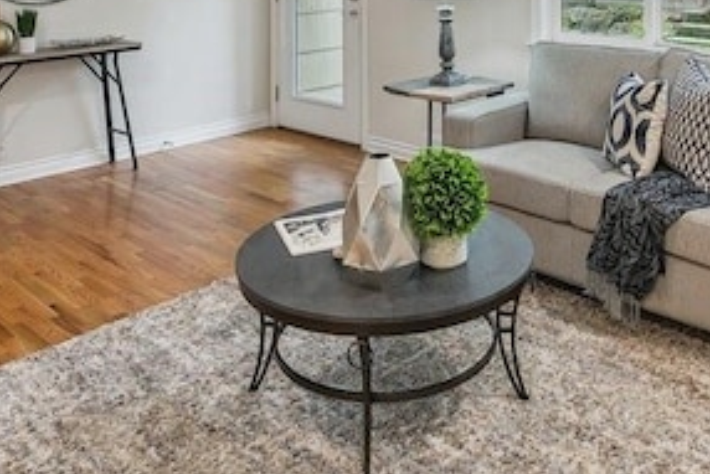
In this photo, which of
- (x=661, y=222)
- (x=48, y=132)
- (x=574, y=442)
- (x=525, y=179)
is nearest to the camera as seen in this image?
(x=574, y=442)

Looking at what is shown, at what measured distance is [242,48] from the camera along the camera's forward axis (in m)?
6.31

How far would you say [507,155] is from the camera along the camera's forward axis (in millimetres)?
3578

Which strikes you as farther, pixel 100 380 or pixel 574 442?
pixel 100 380

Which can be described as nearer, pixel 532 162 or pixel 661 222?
pixel 661 222

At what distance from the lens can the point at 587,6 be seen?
14.2 feet

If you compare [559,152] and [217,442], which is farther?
[559,152]

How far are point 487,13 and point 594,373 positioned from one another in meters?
2.63

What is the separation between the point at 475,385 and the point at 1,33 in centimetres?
359

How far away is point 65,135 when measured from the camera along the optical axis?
5.51 meters

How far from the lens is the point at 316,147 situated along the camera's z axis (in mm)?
5934

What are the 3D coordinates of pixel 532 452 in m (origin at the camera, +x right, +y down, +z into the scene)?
(0.49, 0.58, 2.34)

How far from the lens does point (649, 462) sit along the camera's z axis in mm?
2269

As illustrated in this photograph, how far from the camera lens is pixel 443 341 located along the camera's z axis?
9.73ft

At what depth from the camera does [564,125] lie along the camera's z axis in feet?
12.5

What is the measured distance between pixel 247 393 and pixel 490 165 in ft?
4.59

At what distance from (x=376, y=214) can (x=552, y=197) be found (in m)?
1.15

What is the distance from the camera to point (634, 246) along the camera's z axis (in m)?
2.91

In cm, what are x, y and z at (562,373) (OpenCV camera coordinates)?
(68, 44, 275)

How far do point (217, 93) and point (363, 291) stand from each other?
14.1 ft

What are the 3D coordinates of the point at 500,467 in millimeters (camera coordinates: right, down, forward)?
(389, 602, 2287)

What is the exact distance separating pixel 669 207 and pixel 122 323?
6.65ft

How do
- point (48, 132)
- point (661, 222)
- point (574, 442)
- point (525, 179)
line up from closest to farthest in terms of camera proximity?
point (574, 442), point (661, 222), point (525, 179), point (48, 132)
